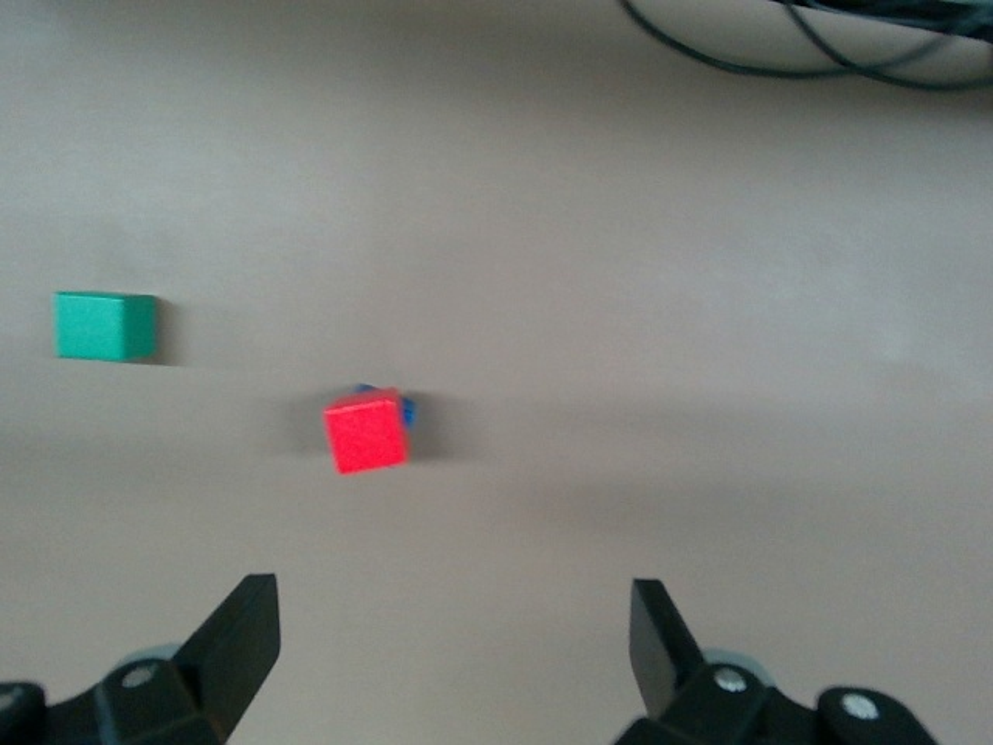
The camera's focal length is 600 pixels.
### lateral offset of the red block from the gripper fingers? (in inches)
left by 3.3

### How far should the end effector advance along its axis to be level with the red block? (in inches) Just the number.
10.4

